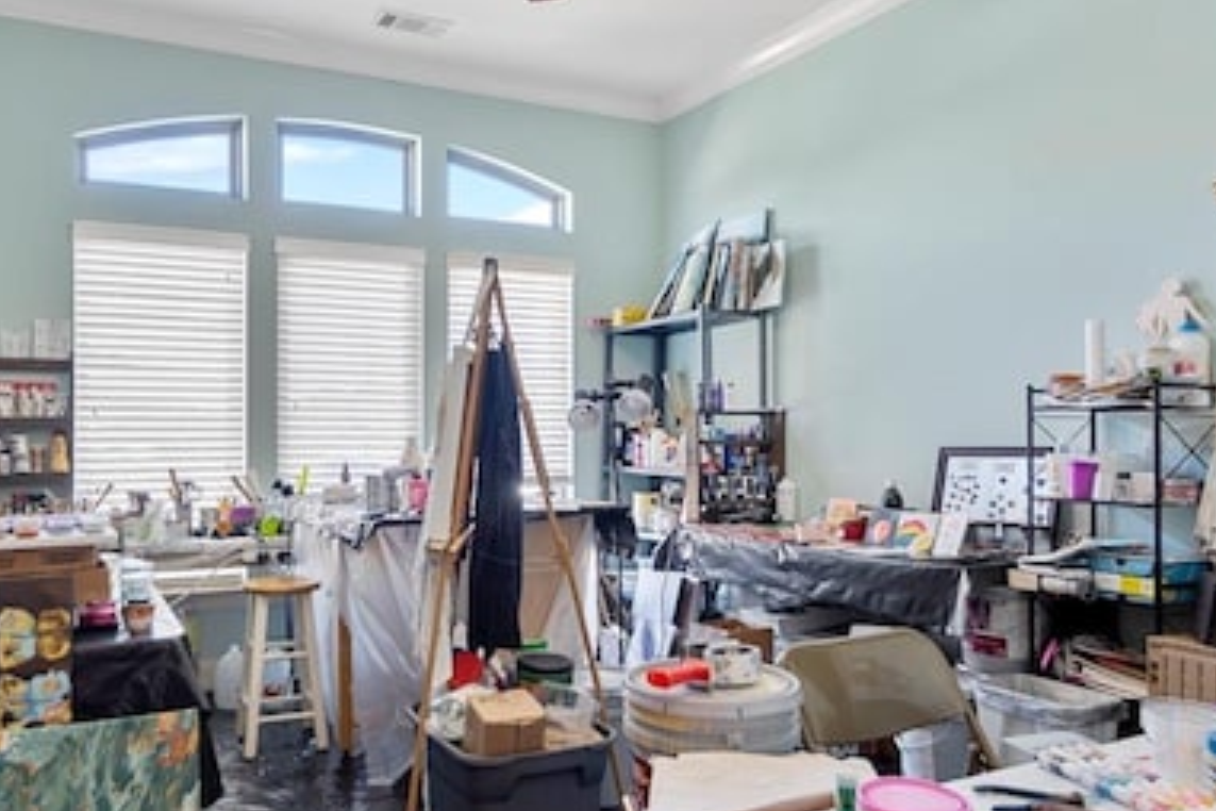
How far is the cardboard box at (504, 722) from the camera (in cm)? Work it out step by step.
Edges: (464, 724), (547, 724)
Actual size ≈ 22.6 cm
Size in the image = 547 - 464 = 83 px
Focal length ≈ 920 px
Distance from the camera = focal length × actual size / size in the image = 920 × 22.6 / 83 = 250.5 cm
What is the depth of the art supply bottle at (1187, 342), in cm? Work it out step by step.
Edges: (1187, 310), (1191, 383)
Actual size ≈ 22.8 cm
Size in the image = √((1191 - 1187)² + (383 - 310)²) = 73 px
Distance from the camera = focal length × actual size / size in the image = 920 × 22.8 / 73 = 287.3 cm
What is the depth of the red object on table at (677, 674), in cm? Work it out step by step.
Edges: (644, 677), (711, 671)
Actual size ≈ 15.0 cm
Size in the image = √((711 - 644)² + (677 - 671)²) = 67 px
Distance from the camera = focal length × actual size / size in the image = 920 × 15.0 / 67 = 206.0 cm
